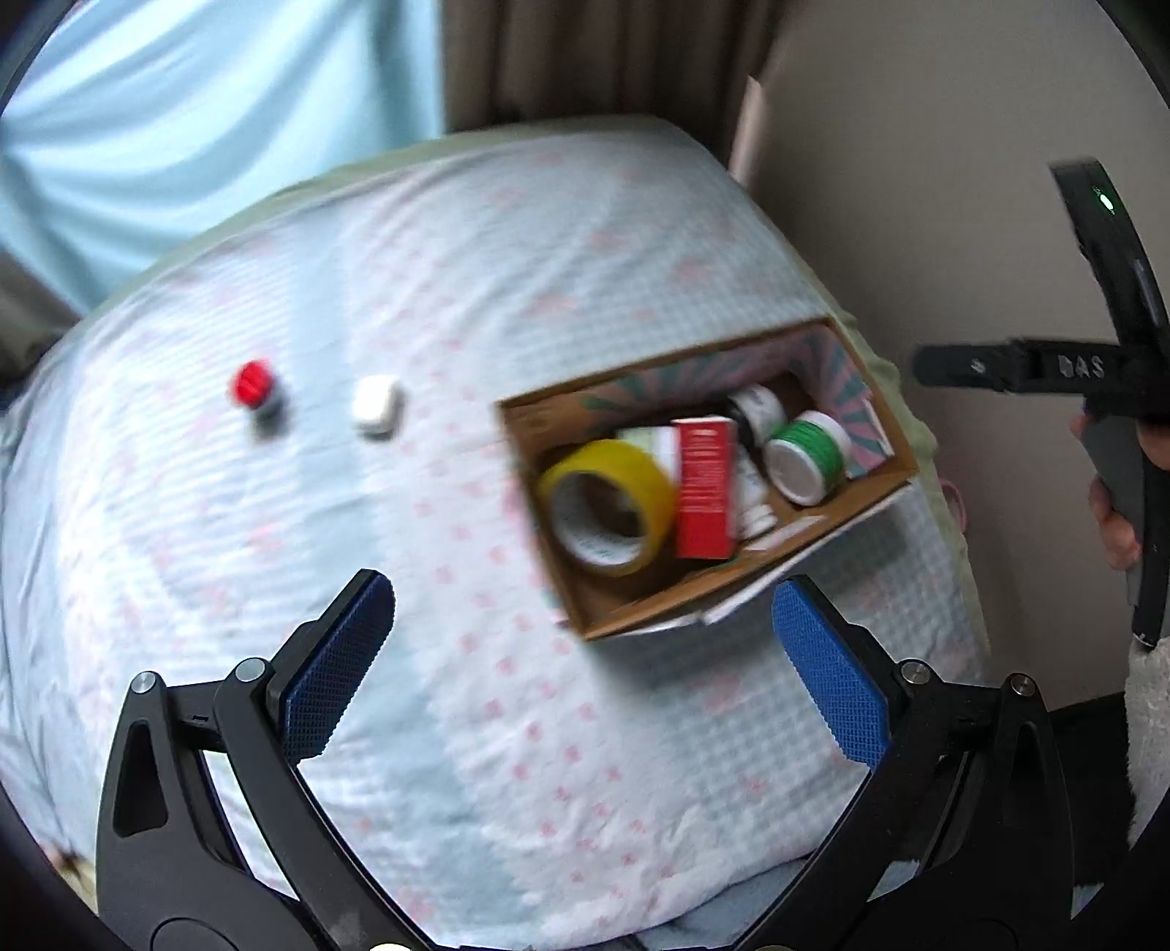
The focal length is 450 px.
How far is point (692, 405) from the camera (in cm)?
41.6
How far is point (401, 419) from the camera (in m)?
0.407
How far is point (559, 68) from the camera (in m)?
0.568
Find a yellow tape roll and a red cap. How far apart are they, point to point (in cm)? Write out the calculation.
Yellow tape roll: at (619, 464), depth ~ 31.0 cm
Red cap: at (254, 381), depth ~ 36.9 cm
Difference in the image plane ~ 37.5 cm
Depth difference = 36.9 - 31.0 = 5.9 cm
Distance = sqrt(difference in the image plane**2 + depth difference**2) = sqrt(37.5**2 + 5.9**2) = 38.0 cm
